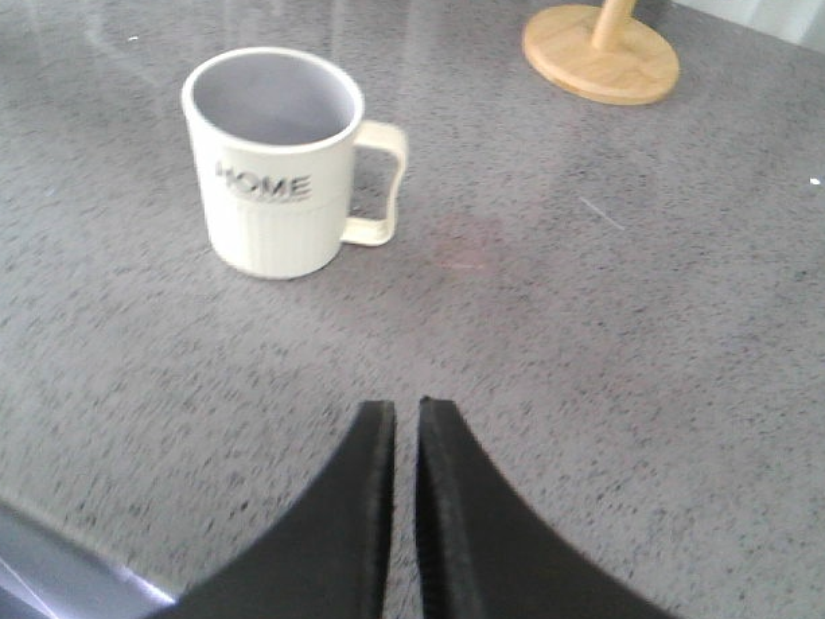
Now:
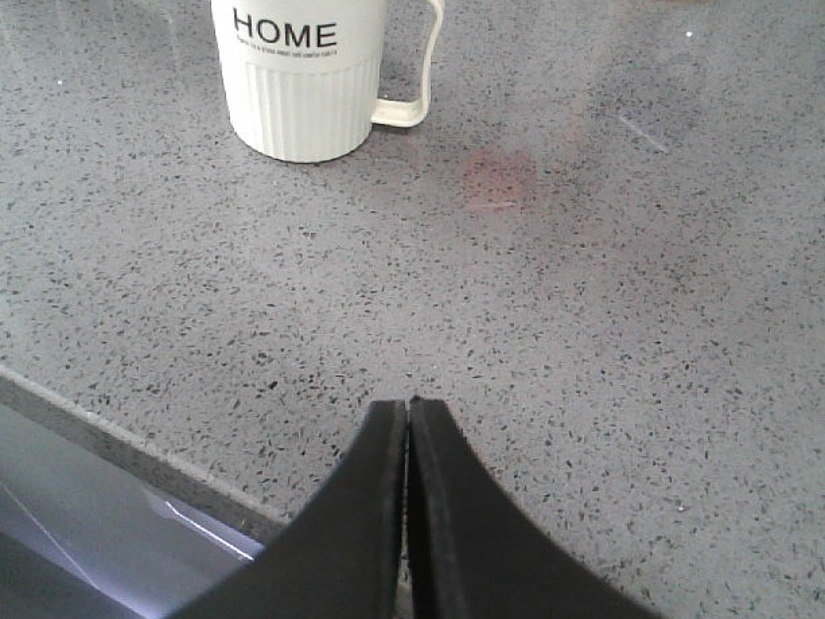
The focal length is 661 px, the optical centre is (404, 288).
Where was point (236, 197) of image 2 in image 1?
[213, 315]
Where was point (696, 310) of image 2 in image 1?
[624, 433]
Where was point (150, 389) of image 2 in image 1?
[129, 516]
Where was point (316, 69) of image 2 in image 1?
[291, 210]
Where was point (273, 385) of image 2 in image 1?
[242, 512]
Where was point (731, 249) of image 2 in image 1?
[659, 370]
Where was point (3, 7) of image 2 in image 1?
out of view
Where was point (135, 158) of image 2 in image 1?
[121, 274]
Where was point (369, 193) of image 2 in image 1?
[336, 310]
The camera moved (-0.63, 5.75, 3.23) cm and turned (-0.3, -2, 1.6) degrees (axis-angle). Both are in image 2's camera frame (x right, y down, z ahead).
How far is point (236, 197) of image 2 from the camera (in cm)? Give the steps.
Match in image 1: (213, 315)
Lens distortion: small
With the camera's turn undone = (213, 315) rotated by (0.3, 2, -1.6) degrees = (239, 316)
Parallax in y = 316 - 197 = 119 px
Pixels from centre = 316 - 288 = 28 px
Depth = (focal length × move down - pixels from centre × move ahead) / parallax = (661 × 5.75 - 28 × 3.23) / 119 = (3800.75 - 90.44) / 119 = 3710.31 / 119 = 31.2 cm
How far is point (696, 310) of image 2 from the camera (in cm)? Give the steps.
Match in image 1: (624, 433)
Lens distortion: small
With the camera's turn undone = (624, 433) rotated by (0.3, 2, -1.6) degrees = (654, 425)
Parallax in y = 425 - 310 = 115 px
Pixels from centre = 425 - 288 = 137 px
Depth = (focal length × move down - pixels from centre × move ahead) / parallax = (661 × 5.75 - 137 × 3.23) / 115 = (3800.75 - 442.51) / 115 = 3358.24 / 115 = 29.2 cm
